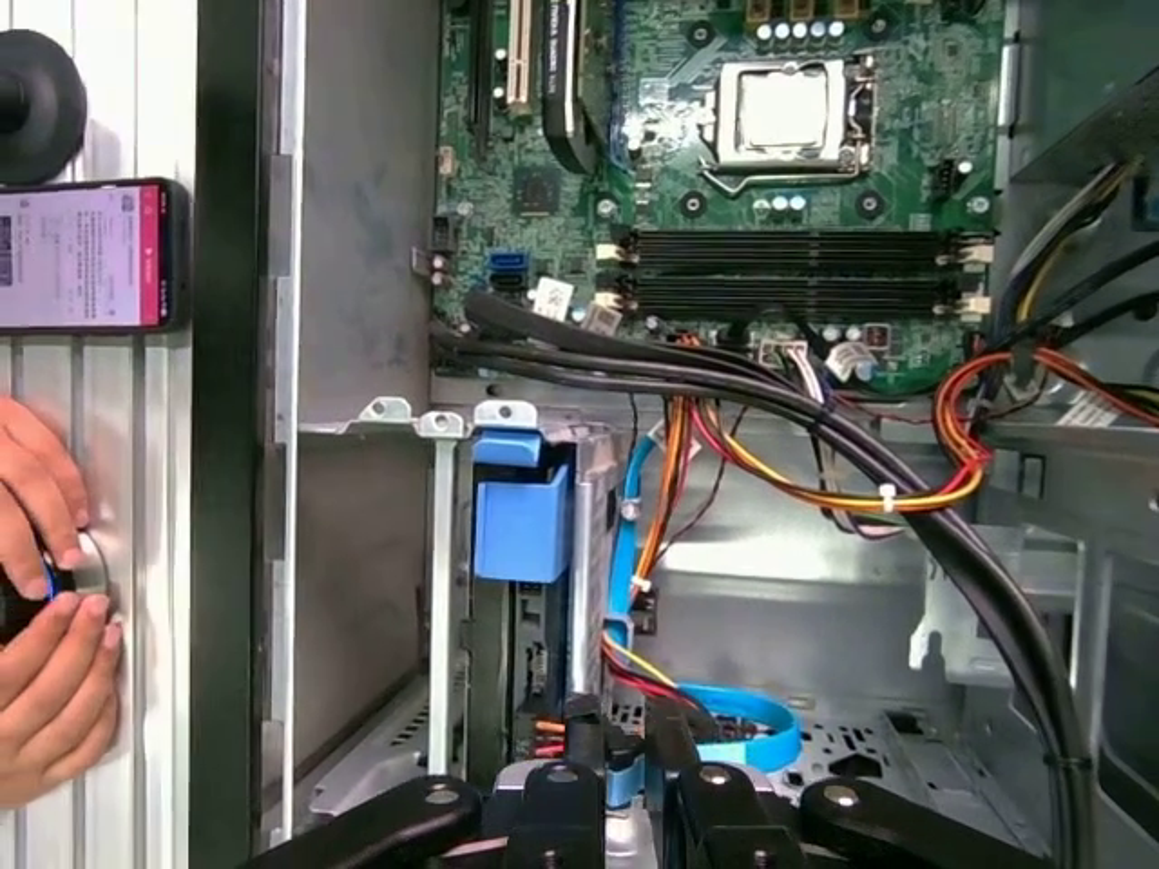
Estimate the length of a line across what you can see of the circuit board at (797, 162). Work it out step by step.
Actual span ~ 24.2 cm
Opposite edges: (439, 162), (995, 162)
Span in pixels = 995 - 439 = 556 px
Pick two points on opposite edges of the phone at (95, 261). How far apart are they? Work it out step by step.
Actual span ~ 7.9 cm
Opposite edges: (95, 183), (95, 334)
Span in pixels = 334 - 183 = 151 px
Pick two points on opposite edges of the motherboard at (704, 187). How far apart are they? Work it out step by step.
Actual span ~ 24.4 cm
Opposite edges: (439, 177), (995, 199)
Span in pixels = sqrt((995 - 439)**2 + (199 - 177)**2) = 556 px
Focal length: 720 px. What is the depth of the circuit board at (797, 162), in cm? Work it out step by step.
Distance from the camera = focal length * actual span / span in pixels = 720 * 24.2 / 556 = 31.3 cm
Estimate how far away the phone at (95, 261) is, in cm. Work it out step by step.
Distance from the camera = focal length * actual span / span in pixels = 720 * 7.9 / 151 = 37.7 cm
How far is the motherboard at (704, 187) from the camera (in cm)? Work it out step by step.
Distance from the camera = focal length * actual span / span in pixels = 720 * 24.4 / 556 = 31.6 cm
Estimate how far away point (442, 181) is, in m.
0.336
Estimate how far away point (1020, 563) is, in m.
0.269
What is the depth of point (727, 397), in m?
0.260
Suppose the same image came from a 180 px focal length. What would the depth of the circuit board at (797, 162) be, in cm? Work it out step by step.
Distance from the camera = focal length * actual span / span in pixels = 180 * 24.2 / 556 = 7.8 cm
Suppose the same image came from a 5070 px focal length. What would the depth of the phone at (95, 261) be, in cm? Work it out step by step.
Distance from the camera = focal length * actual span / span in pixels = 5070 * 7.9 / 151 = 265.3 cm
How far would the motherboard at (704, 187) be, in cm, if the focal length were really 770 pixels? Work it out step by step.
Distance from the camera = focal length * actual span / span in pixels = 770 * 24.4 / 556 = 33.8 cm
